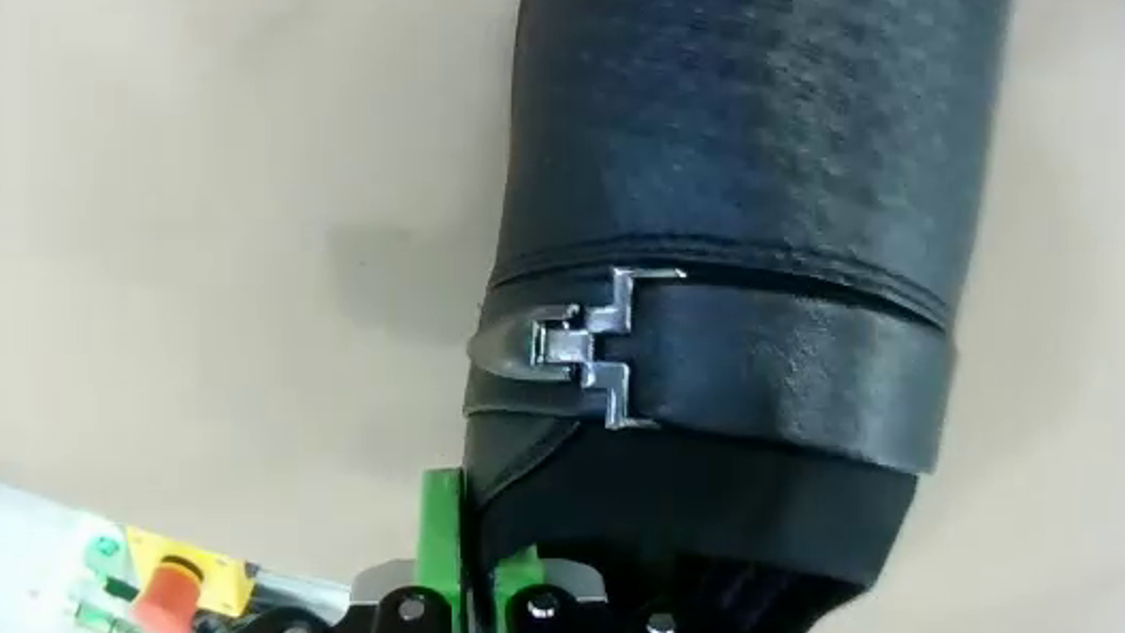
Jaw opening for the buckled strap @ x=783, y=369 (centimeters)? No need to be exact.
Answer: ~2 cm
